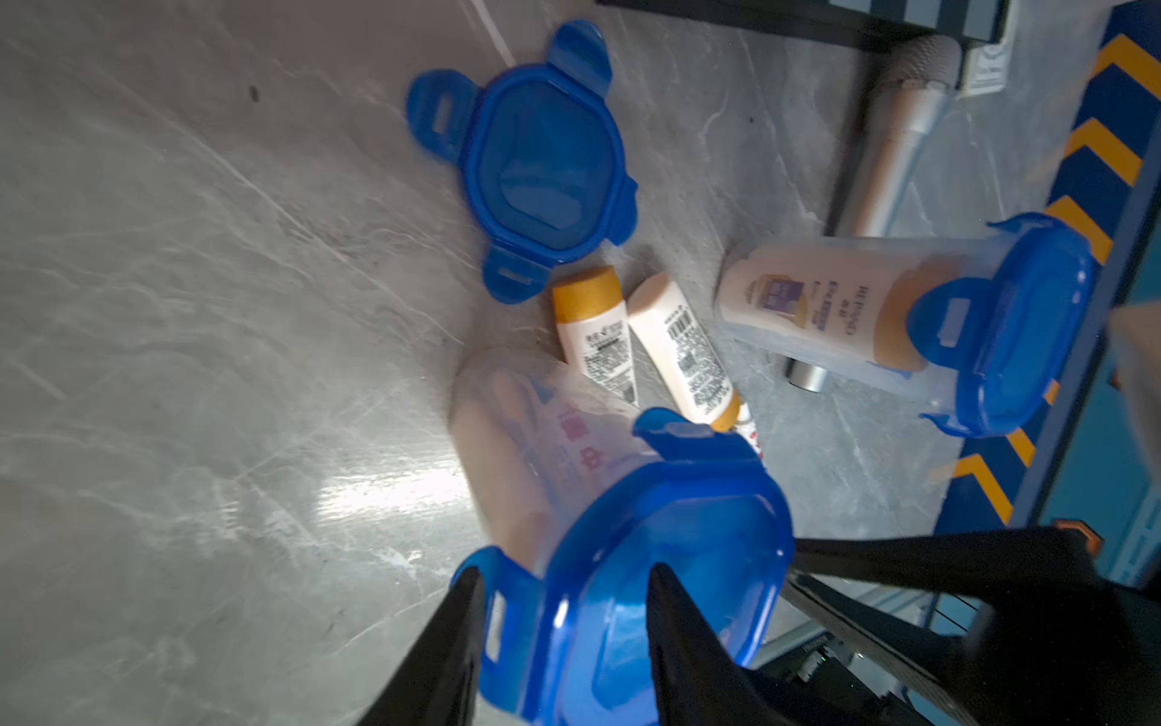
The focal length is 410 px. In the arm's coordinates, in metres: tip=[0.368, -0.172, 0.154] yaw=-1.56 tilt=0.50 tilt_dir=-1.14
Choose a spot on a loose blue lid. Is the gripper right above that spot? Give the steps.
Loose blue lid: pixel (541, 169)
Spot straight below the gripper: (568, 586)
Offset right in the image ≈ 0.050 m (measured in the arm's xy plane; from this camera angle, the point appears left of the landing spot)
Offset up in the image ≈ 0.104 m
Image right, in the arm's axes = (cos(yaw), sin(yaw)) = (cos(-1.56), sin(-1.56)) = (0.011, -1.000)
Image up, in the arm's axes = (-sin(yaw), cos(yaw)) = (1.000, 0.011)
Move = offset right × image right + offset up × image up = 0.050 × (0.011, -1.000) + 0.104 × (1.000, 0.011) = (0.105, -0.049) m
Target = tip + move = (0.368, -0.172) + (0.105, -0.049) = (0.473, -0.221) m
Length of the move = √(0.105² + (-0.049)²) = 0.116 m
Lined up (within 0.02 m)? 0.116 ≥ 0.02, so no
